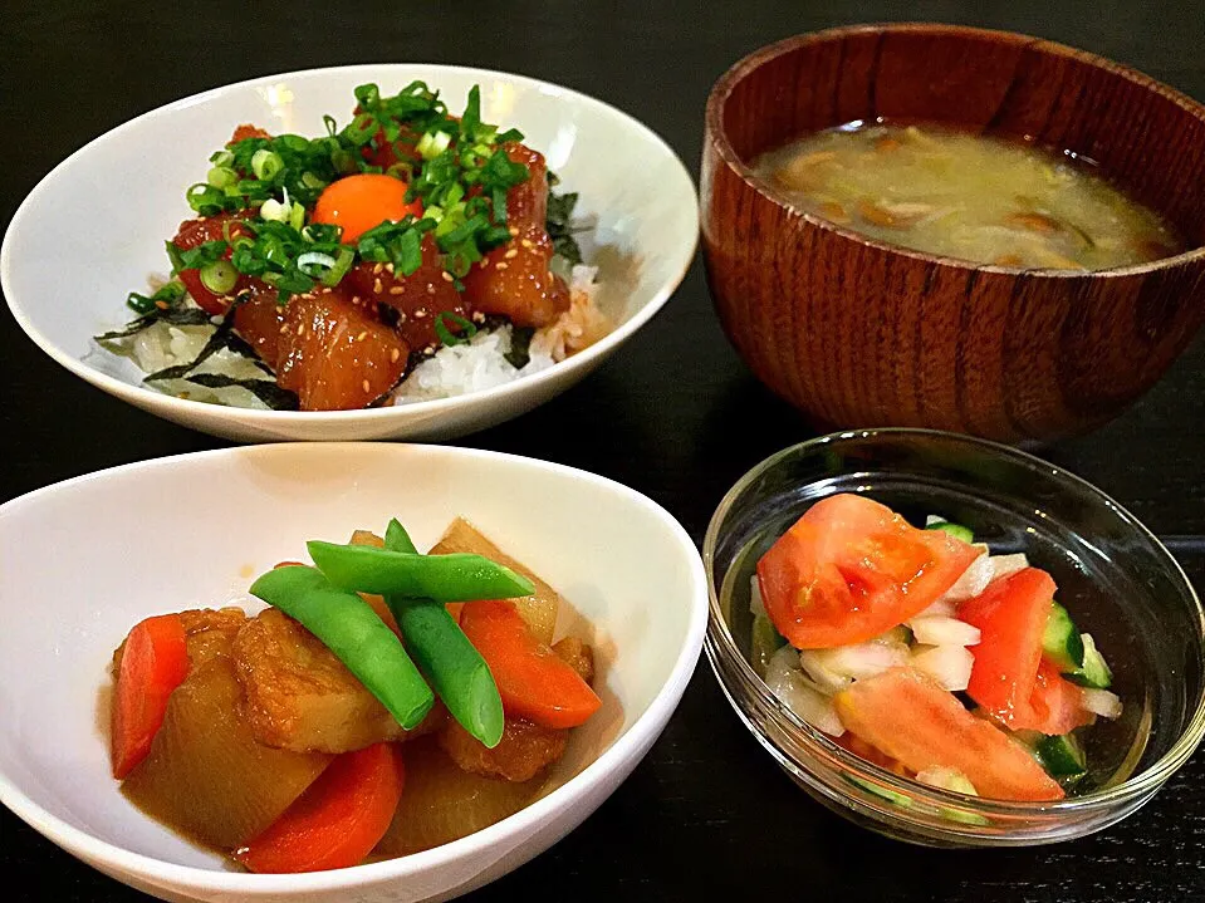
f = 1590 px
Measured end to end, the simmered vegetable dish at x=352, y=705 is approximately 11 cm.
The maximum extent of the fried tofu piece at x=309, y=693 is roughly 4 cm.
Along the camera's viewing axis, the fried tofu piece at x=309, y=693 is 36 cm out.
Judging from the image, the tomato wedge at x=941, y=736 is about 6 cm long.
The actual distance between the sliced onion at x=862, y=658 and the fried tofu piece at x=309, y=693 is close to 14 cm.
